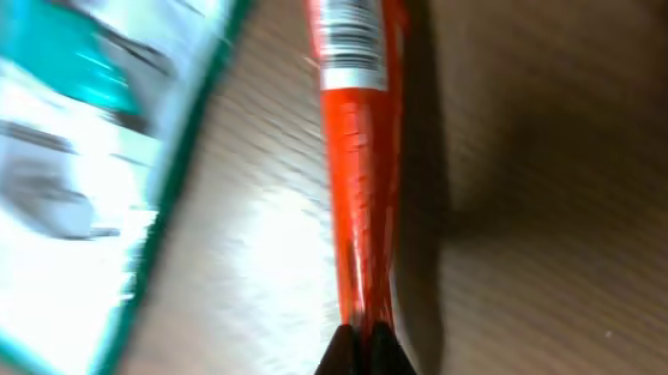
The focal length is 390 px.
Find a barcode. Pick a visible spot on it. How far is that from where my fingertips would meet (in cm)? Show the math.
Where the fingertips would meet: at (354, 356), depth ≈ 9.5 cm
Barcode: at (351, 41), depth ≈ 8.5 cm
Ahead = object depth - fingertip depth = 8.5 - 9.5 = -1.0 cm
Right of the fingertips ≈ 0.0 cm
Down from the fingertips ≈ -7.2 cm
Total distance = √(ahead² + right² + down²) = √((-1.0)² + 0.0² + (-7.2)²) = 7.3 cm
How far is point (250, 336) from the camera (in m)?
0.14
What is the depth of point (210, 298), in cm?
14.0
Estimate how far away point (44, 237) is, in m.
0.13
